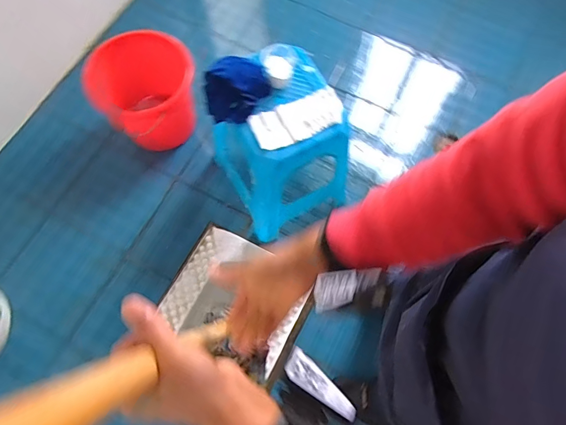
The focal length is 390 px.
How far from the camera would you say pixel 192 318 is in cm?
118.7

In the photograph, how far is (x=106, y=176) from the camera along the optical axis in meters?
1.336

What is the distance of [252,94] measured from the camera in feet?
2.868

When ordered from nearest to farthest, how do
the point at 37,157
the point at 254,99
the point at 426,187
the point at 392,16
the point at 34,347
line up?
the point at 426,187 → the point at 254,99 → the point at 34,347 → the point at 37,157 → the point at 392,16

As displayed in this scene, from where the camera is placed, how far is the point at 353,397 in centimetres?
105.4

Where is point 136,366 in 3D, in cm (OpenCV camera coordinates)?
(-10.1, 10.6, 26.7)

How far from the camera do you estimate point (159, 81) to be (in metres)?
1.203

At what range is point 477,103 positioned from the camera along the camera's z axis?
4.629 feet

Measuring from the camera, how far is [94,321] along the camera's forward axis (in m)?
1.143

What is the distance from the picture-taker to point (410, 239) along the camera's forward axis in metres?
0.353

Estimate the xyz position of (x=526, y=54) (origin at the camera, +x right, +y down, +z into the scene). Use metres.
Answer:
(0.884, -0.572, 1.405)

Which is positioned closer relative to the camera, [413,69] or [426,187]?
[426,187]

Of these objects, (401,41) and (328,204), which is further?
(401,41)

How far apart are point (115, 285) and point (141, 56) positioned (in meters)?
0.690

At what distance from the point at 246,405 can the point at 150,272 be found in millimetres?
984

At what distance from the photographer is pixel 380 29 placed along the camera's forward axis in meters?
1.525

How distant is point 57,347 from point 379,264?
3.636ft

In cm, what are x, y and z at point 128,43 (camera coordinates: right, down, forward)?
(-45.3, -49.6, 113.8)

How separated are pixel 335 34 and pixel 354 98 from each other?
0.299 metres

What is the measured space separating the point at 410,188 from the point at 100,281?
3.600ft

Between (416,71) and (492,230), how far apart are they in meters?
1.313

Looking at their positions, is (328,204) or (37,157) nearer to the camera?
(328,204)

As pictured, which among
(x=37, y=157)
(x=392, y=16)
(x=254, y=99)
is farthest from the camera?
(x=392, y=16)
